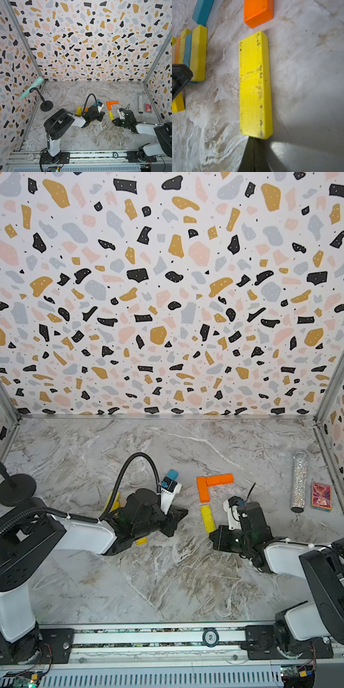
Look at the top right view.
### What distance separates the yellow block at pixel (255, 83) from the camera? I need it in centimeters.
8.6 cm

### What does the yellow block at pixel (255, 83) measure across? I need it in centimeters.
3.1 cm

